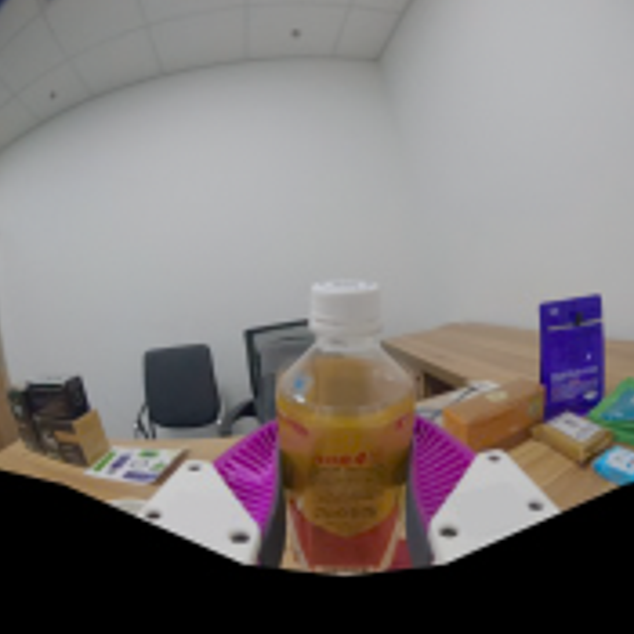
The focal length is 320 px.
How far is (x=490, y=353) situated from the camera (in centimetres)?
85.3

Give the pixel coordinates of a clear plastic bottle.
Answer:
(345, 436)

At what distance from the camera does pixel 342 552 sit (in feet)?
0.381

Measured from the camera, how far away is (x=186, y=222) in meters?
1.545

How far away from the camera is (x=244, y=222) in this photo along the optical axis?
5.229 feet

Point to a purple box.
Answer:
(574, 345)

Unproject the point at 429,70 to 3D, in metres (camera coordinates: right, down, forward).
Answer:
(0.539, -1.228, 1.149)

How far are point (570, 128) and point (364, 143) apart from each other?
1288 millimetres

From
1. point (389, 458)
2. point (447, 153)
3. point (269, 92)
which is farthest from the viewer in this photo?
point (269, 92)

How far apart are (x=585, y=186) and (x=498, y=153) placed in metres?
0.428

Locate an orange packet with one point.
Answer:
(494, 414)

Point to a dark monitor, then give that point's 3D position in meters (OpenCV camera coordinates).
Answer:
[277, 349], at (-0.153, 0.125, 1.200)

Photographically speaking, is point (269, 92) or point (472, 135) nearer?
point (472, 135)

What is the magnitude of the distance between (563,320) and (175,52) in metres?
2.215

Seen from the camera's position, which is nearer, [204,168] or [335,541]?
[335,541]

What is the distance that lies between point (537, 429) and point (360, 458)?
404 millimetres

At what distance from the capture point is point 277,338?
1329mm

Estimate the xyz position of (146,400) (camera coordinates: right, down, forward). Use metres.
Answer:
(-0.842, 0.423, 1.356)

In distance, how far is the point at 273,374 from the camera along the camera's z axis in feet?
3.801

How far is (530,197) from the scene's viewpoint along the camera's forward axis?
0.852m

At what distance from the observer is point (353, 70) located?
5.321 ft

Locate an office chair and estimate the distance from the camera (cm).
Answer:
(182, 385), 138.7 cm
